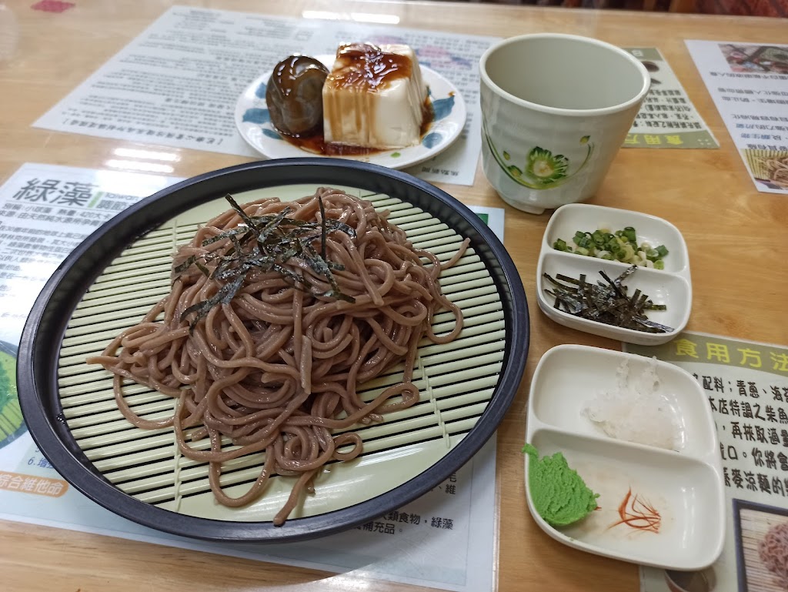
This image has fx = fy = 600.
How far from the camera would you say the white round plate seen at (391, 158) is? 0.396 metres
I'd like the real length of the chopped green onion seen at (616, 247), please. 0.061 metres
Width of the buckwheat noodle seen at (286, 346) please. 0.173 metres
